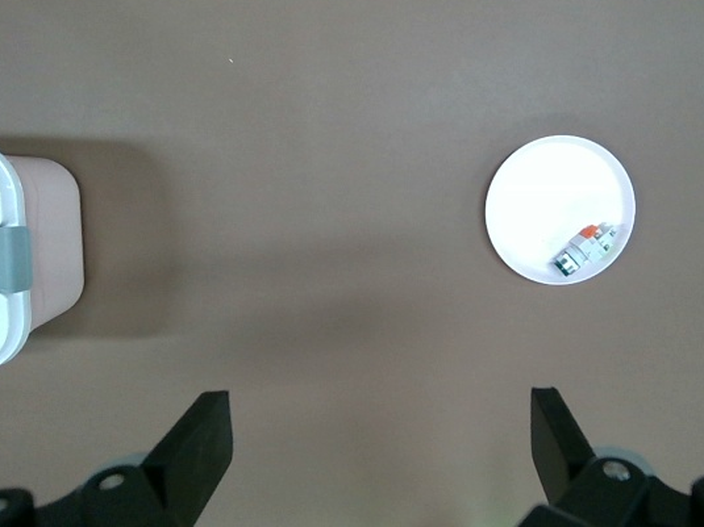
(1) Any idea how wide the white plate @ [562, 184] is? No need to be exact. Tell me briefly.
Solution: Around 18 cm across.
(2) The white plate @ [562, 184] — depth? No need to be exact. Tell me briefly.
Solution: Estimated at 63 cm.
